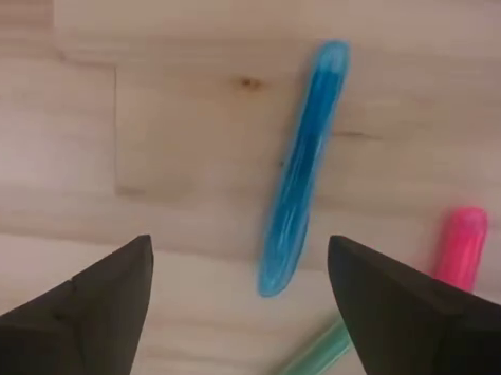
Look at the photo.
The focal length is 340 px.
In this picture, the pink marker located at column 460, row 245 is left of the gripper or right? -> right
Approach-axis distance from fingertips to the blue marker located at column 304, row 164, please. I need it in m. -> 0.013
What's the distance from my viewpoint to the pink marker located at column 460, row 245? I need it in m. -> 0.119
What three-part shift, in the hand's frame, reaches the green marker located at column 314, row 352? I need it in m. -> 0.033 right, then 0.057 down, then 0.014 forward
